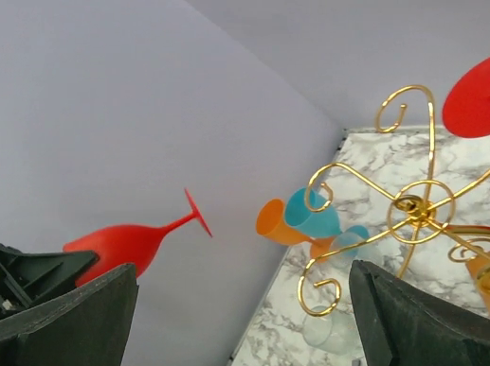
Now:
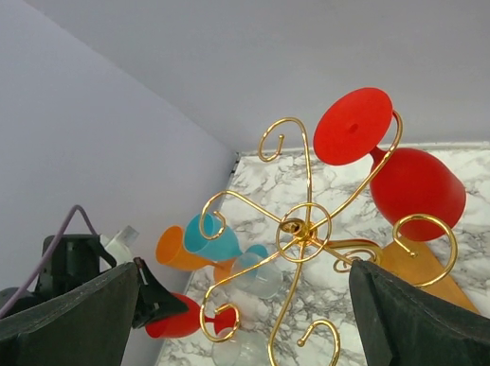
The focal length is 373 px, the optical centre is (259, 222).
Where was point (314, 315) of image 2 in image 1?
hidden
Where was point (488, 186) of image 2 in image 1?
out of view
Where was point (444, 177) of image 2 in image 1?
out of view
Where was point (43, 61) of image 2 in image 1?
[167, 35]
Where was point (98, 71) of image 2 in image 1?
[215, 43]
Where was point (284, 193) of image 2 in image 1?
[393, 173]
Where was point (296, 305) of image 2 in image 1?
hidden
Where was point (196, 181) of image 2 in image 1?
[300, 156]
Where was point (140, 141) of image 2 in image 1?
[249, 113]
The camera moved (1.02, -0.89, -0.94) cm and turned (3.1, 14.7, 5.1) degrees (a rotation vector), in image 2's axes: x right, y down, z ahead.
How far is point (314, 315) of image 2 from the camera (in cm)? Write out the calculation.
In image 1: hidden, so can't triangulate
Depth by eye: about 66.1 cm
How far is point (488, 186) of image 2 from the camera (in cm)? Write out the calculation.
In image 1: out of view, so can't triangulate
Depth by eye: about 55.9 cm
